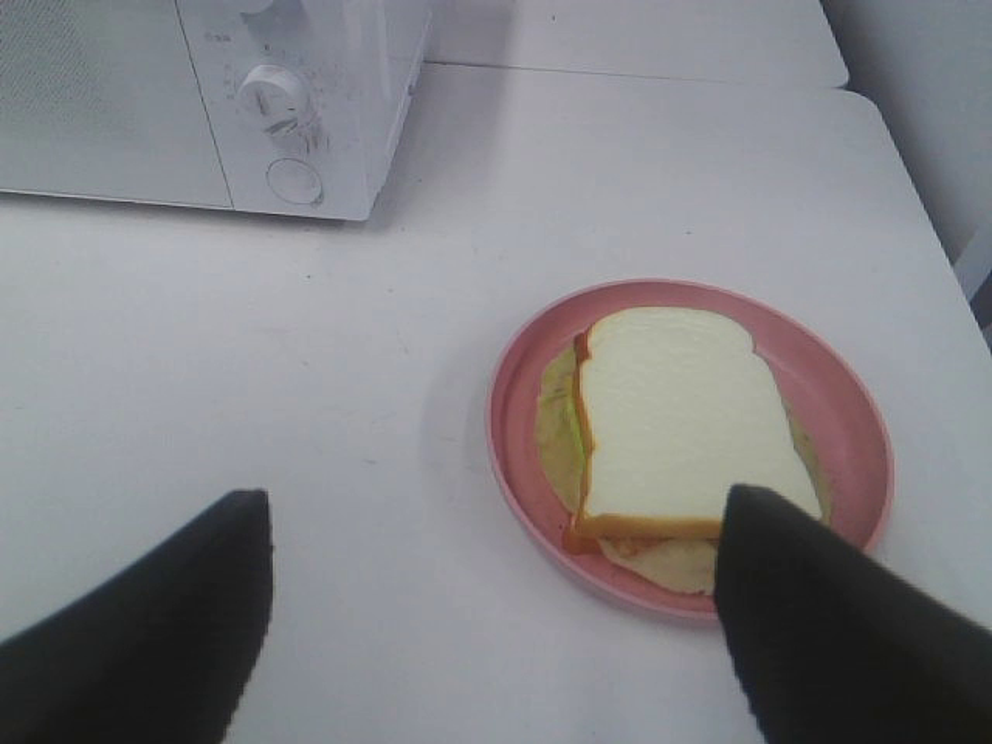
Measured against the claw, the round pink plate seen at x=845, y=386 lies right.
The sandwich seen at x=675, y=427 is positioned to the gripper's right.
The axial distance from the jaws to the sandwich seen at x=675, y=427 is 234 mm.
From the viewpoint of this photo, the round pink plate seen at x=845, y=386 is 434 mm away.
